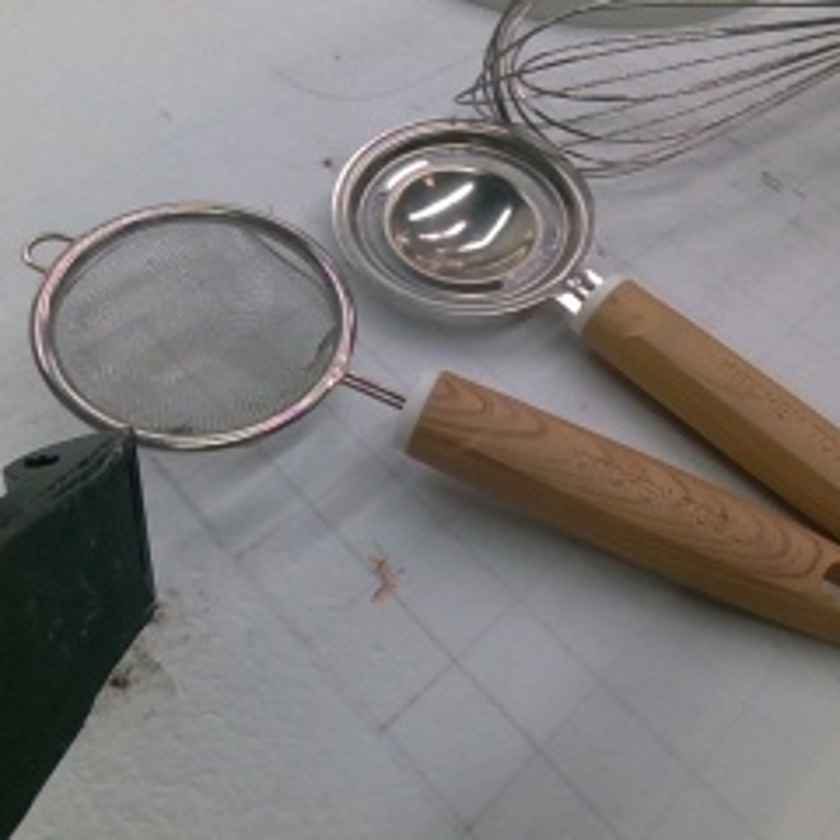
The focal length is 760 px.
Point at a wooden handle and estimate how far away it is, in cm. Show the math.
Position in the image: (589, 484)
Endpoints: (640, 566), (682, 473)
Size in the image = √((682 − 640)² + (566 − 473)²) = 102 px
Real size ≈ 2.2 cm
Depth = focal length × real size ÷ size in the image = 760 × 2.2 ÷ 102 = 16.4 cm
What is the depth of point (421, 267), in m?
0.201
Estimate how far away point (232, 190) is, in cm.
22.9
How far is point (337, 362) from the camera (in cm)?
17.1
